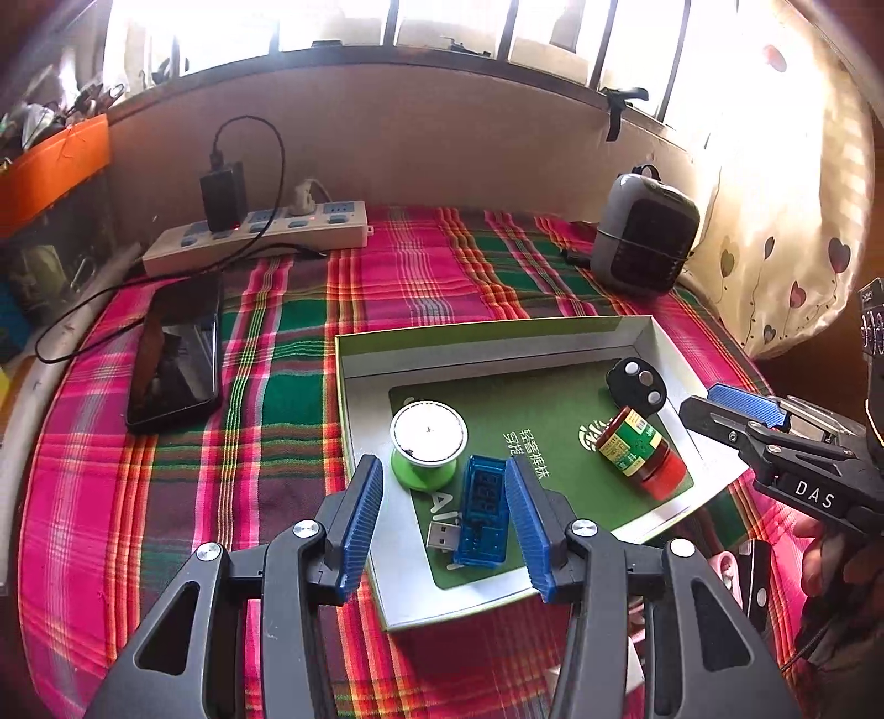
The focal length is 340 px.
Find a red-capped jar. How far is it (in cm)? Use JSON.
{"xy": [638, 451], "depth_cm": 16.4}
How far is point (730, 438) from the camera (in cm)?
12.2
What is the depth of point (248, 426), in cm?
17.1
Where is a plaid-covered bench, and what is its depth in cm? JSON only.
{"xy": [232, 443], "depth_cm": 16.3}
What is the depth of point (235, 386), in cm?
18.7
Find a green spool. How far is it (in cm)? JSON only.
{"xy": [429, 451], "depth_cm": 14.2}
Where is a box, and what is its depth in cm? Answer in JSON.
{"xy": [498, 340], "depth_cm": 21.2}
